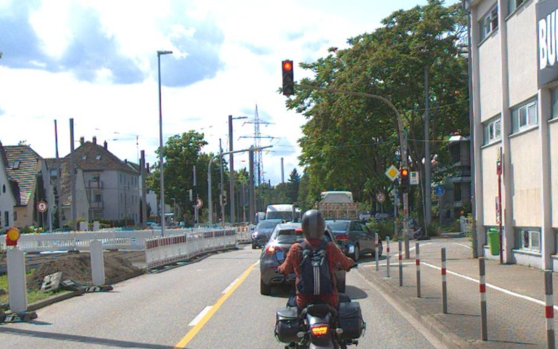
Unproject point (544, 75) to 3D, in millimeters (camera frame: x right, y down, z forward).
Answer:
(6349, -2250, 22992)

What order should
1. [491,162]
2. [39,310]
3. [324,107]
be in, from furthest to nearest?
[324,107] → [491,162] → [39,310]

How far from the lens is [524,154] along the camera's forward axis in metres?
25.9

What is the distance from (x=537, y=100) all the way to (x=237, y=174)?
53476 mm

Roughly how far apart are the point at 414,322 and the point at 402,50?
5192cm

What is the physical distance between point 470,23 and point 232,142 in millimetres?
39844

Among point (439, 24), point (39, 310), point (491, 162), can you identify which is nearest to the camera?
point (39, 310)

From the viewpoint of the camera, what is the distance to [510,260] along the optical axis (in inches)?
1078

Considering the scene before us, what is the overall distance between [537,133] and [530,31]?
258cm

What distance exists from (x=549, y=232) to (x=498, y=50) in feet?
24.5

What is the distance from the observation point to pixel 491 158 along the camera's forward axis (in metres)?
30.2

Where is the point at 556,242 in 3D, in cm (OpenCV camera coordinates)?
(673, 157, 2312)

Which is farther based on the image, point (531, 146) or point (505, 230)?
point (505, 230)

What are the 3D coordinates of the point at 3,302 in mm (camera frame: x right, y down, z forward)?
(-5736, 2533, 20307)

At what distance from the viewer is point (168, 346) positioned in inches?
484

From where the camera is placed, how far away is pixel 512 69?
88.9 feet

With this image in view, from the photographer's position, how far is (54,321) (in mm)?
16506

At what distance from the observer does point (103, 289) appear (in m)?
23.2

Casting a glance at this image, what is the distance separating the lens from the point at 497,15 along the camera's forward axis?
2900cm

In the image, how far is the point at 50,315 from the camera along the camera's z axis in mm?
17696

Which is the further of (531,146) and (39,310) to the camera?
(531,146)

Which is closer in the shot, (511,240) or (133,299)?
(133,299)

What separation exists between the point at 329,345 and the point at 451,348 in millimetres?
3772
